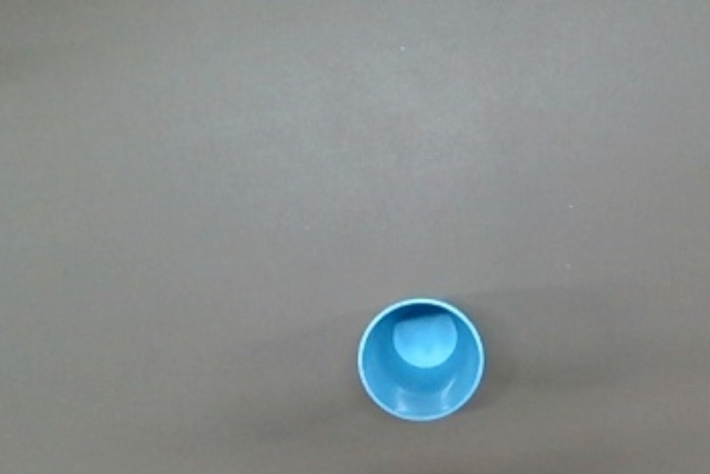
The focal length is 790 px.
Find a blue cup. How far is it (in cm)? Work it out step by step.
Position in the image: (422, 359)
Edges: (359, 360), (483, 360)
Size in pixels = 483 - 359 = 124 px
Actual size ≈ 8.7 cm
Depth = focal length × actual size / size in pixels = 790 × 8.7 / 124 = 55.4 cm
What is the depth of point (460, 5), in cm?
54.7
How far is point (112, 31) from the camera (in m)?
0.543
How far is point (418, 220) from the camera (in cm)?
57.5
